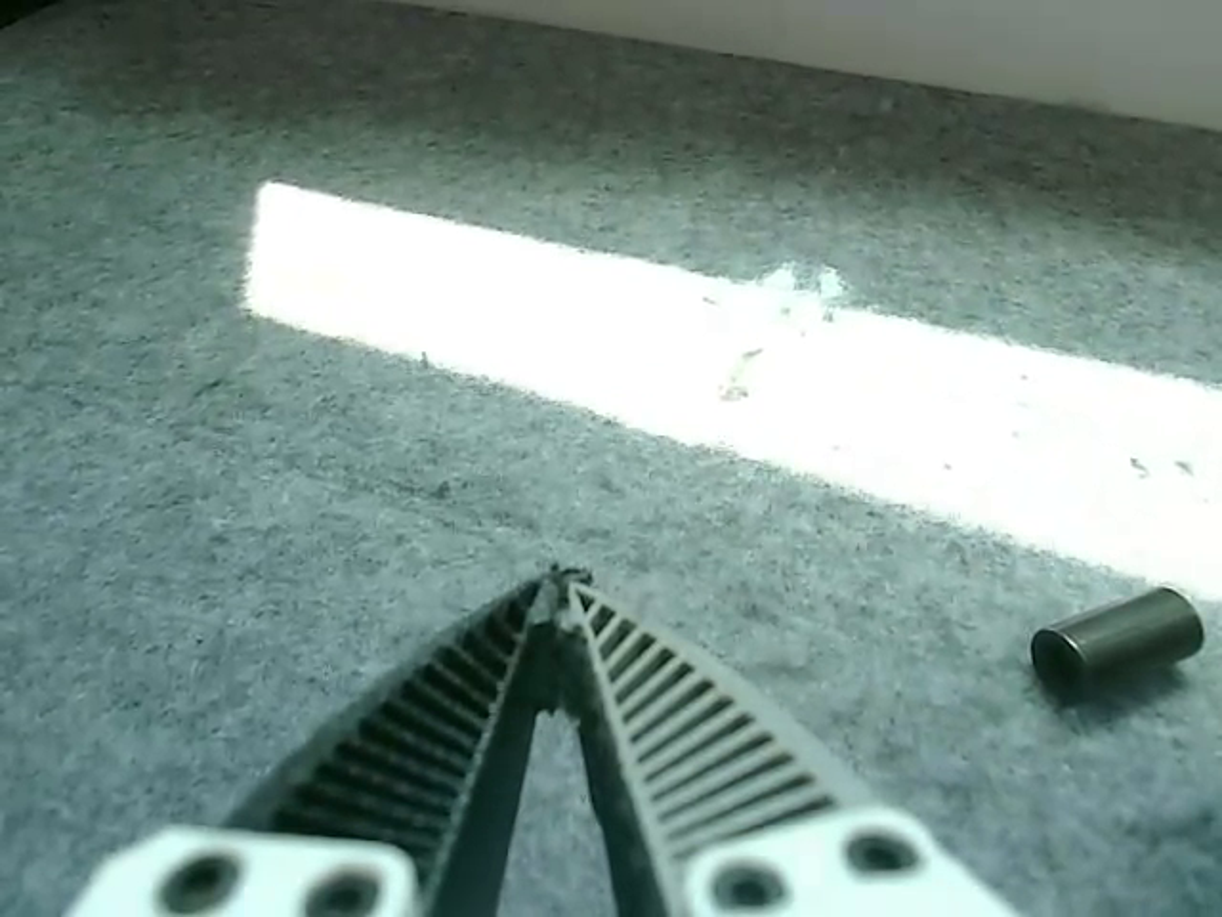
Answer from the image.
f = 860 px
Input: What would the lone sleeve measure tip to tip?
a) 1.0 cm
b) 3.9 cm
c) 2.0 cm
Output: b
